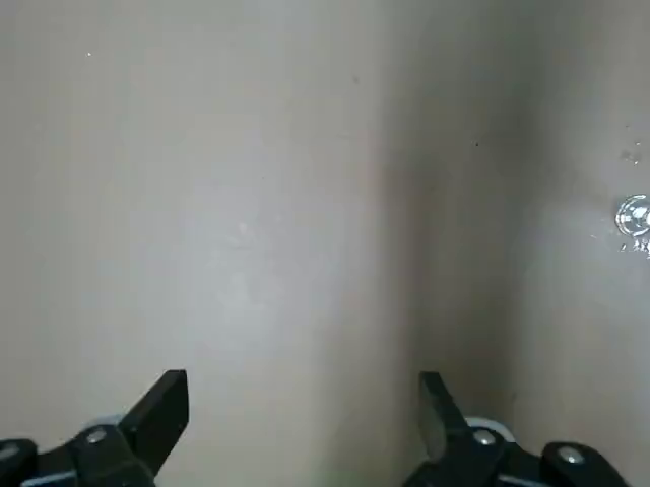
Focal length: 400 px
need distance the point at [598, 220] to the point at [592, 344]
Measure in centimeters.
19.4 cm
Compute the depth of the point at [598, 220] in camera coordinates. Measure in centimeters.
56.5 cm
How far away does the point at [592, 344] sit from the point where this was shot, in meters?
0.604 m
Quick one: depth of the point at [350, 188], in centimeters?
55.9 cm
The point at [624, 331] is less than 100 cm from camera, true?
yes
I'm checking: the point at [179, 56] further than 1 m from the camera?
no
